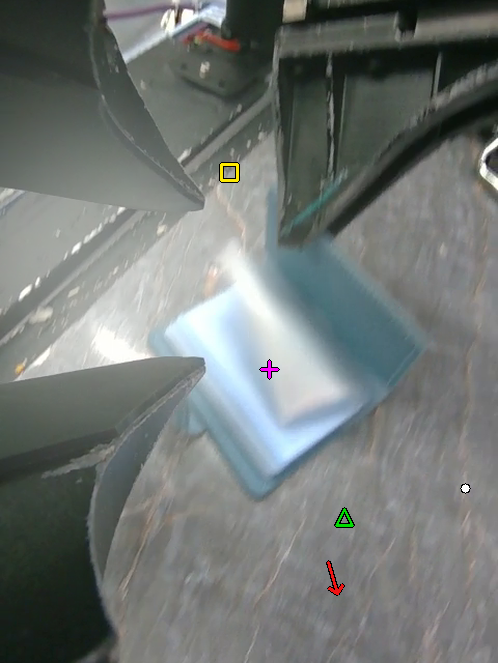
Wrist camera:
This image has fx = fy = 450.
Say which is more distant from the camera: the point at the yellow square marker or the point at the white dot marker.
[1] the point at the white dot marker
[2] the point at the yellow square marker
[2] the point at the yellow square marker
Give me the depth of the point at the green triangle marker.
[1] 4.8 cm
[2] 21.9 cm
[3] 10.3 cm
[2] 21.9 cm
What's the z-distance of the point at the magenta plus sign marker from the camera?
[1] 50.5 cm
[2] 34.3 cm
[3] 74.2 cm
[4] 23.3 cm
[4] 23.3 cm
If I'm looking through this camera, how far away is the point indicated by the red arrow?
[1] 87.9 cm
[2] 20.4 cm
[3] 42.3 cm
[2] 20.4 cm
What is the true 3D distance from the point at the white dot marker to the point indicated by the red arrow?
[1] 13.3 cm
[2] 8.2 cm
[2] 8.2 cm
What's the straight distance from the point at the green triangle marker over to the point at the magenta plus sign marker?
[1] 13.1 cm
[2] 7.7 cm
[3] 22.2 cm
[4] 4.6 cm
[2] 7.7 cm
